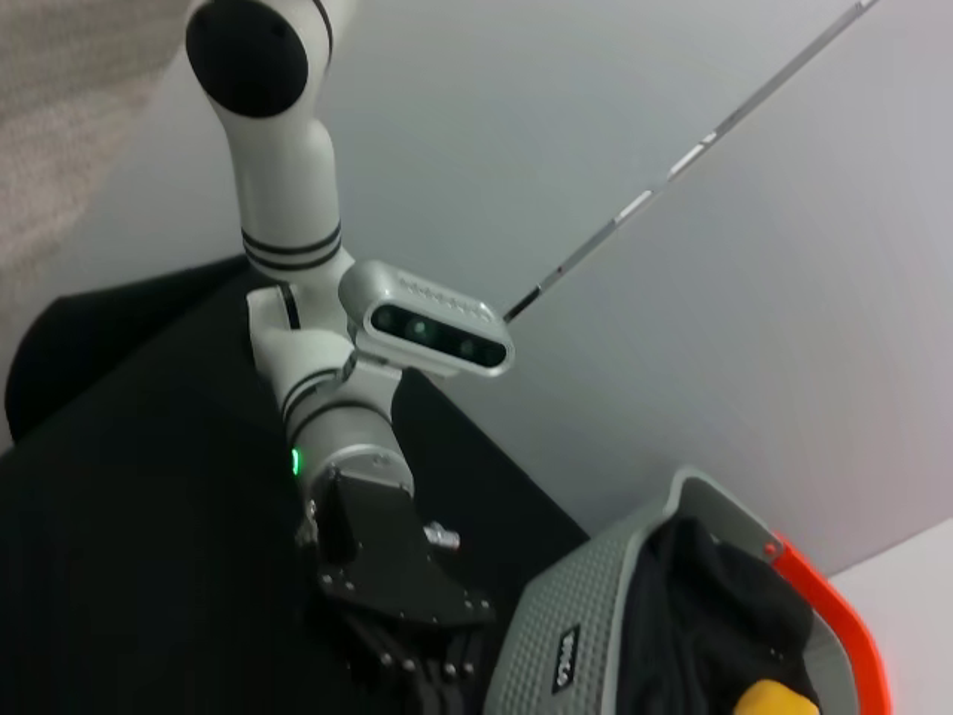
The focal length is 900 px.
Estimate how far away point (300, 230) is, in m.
0.52
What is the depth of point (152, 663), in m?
0.56
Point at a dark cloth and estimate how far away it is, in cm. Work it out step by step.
Pixel: (716, 624)
Opposite edges: (624, 615), (812, 615)
Apparent size = 812 − 624 = 188 px
Actual size ≈ 13.6 cm
Distance from the camera = focal length × actual size ÷ apparent size = 900 × 13.6 ÷ 188 = 65.1 cm
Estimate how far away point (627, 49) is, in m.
0.68
